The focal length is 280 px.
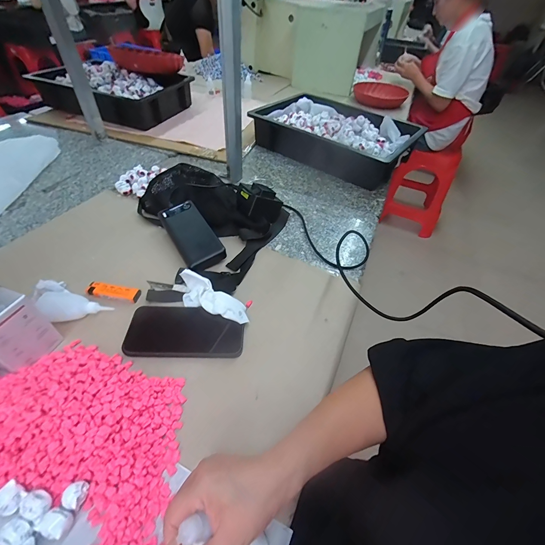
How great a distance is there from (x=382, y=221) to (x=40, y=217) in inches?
70.23

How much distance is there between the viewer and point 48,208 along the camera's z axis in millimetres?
590

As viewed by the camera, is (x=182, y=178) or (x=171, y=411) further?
(x=182, y=178)

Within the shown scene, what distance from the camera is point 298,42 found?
137.7cm

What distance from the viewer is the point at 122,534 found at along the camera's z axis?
25.4cm

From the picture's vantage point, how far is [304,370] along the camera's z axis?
39.2cm

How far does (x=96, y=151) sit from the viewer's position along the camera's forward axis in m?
0.779

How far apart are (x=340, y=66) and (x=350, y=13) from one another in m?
0.194

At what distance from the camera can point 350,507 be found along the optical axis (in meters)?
0.297

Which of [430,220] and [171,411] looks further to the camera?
[430,220]

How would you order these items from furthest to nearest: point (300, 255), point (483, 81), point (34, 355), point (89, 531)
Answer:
1. point (483, 81)
2. point (300, 255)
3. point (34, 355)
4. point (89, 531)

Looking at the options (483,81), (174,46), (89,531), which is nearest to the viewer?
(89,531)

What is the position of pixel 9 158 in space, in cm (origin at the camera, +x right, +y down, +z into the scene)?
(-59.2, -25.6, 62.1)

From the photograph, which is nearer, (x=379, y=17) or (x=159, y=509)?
(x=159, y=509)

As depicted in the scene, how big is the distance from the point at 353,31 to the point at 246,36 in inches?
22.12

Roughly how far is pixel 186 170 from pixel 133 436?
50.4 cm

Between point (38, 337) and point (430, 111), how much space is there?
5.907ft

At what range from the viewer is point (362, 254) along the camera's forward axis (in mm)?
553

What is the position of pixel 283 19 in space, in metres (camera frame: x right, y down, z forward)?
(0.053, -1.230, 1.341)

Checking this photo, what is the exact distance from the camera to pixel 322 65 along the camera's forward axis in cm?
134.4

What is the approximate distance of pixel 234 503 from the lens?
0.739ft

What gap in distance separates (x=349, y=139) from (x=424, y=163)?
1.195 meters

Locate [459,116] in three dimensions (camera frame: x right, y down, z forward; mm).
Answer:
(971, -810, 1434)
